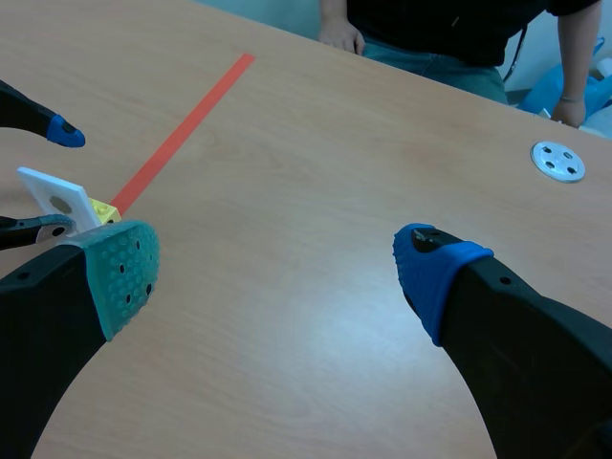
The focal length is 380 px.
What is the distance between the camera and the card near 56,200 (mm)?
311 mm.
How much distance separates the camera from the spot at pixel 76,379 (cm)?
28.9 cm.
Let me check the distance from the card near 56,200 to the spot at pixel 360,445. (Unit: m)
0.320 m.
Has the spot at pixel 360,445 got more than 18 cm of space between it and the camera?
Yes.
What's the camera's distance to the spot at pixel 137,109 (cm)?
46.1 cm.
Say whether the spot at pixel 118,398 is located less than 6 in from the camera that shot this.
No.
